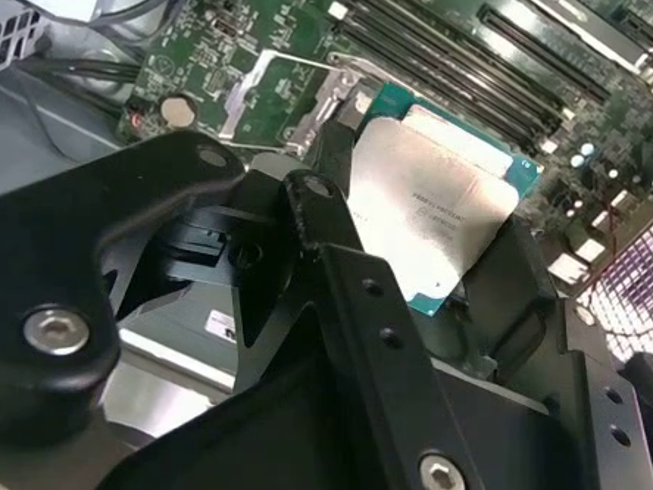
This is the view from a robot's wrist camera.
[INFO] d_depth(the spot at pixel (600, 167), the spot at pixel (483, 249)): 21.0 cm
[INFO] the spot at pixel (581, 65) camera distance: 32.5 cm
[INFO] camera depth of the spot at pixel (608, 208): 35.9 cm
[INFO] the spot at pixel (527, 22) depth from viewpoint: 31.6 cm
[INFO] camera-to-spot at pixel (558, 437) distance: 8.6 cm
[INFO] the spot at pixel (621, 140) depth: 34.8 cm
